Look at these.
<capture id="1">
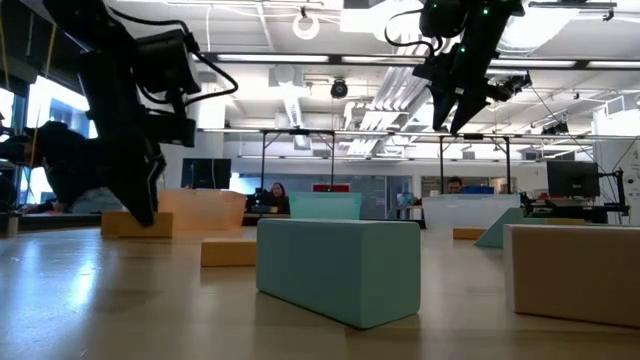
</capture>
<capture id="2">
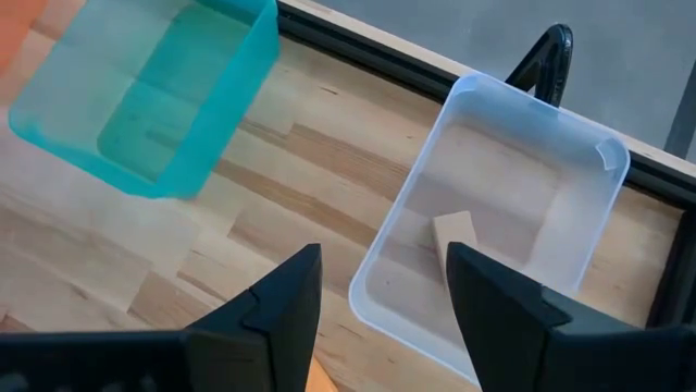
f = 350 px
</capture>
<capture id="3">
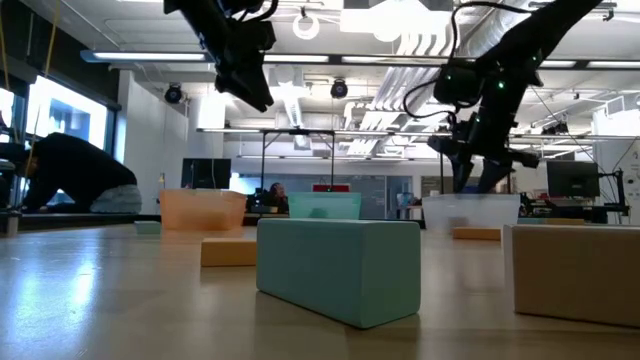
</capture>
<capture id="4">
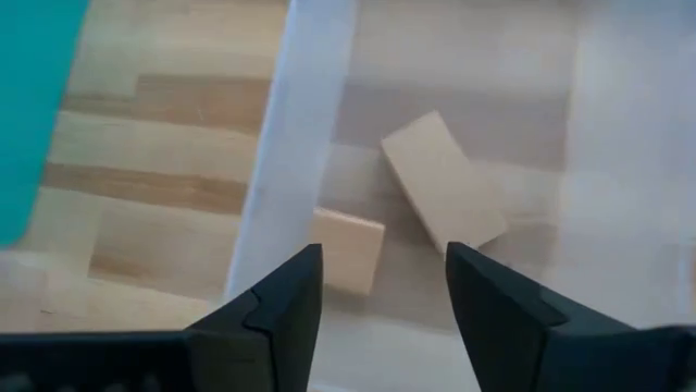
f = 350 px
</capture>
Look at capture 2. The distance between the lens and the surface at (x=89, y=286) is 293 mm.
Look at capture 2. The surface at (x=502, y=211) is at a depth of 297 mm.
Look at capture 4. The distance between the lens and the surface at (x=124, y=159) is 198 mm.
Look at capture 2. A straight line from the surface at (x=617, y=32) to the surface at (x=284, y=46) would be 1462 mm long.
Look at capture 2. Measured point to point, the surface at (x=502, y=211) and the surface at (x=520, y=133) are 67 mm apart.
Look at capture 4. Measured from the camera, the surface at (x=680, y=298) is 158 mm away.
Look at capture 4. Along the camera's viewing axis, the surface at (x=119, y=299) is 189 mm out.
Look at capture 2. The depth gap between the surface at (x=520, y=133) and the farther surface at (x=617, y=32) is 978 mm.
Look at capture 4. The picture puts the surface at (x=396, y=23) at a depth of 183 mm.
